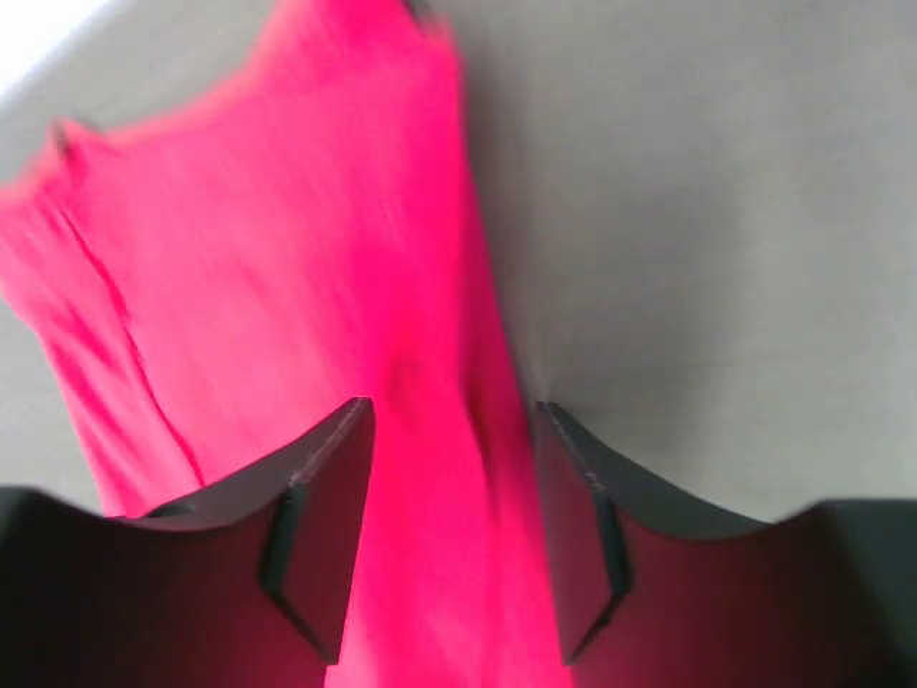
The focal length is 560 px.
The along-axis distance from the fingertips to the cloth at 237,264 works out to 0.063 m.
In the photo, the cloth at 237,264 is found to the left of the gripper.
